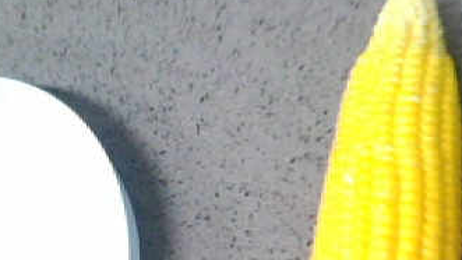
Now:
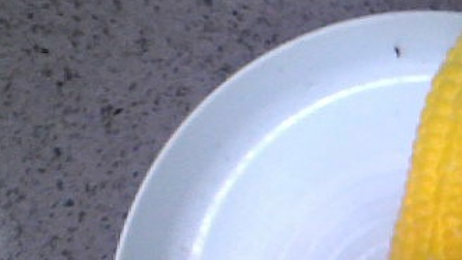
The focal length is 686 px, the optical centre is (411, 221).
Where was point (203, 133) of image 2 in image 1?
out of view
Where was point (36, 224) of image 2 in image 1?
out of view
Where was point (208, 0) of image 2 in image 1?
out of view
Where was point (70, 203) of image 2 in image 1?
out of view
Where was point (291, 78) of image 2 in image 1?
out of view
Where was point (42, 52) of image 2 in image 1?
out of view
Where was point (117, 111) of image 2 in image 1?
out of view
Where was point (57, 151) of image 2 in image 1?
out of view
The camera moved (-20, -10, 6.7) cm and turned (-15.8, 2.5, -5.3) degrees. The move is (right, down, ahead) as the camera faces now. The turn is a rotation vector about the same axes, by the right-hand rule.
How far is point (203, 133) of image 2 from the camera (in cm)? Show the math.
In image 1: out of view, so can't triangulate
Depth ~ 20.4 cm
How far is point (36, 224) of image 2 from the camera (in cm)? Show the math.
In image 1: out of view, so can't triangulate
Depth ~ 23.1 cm
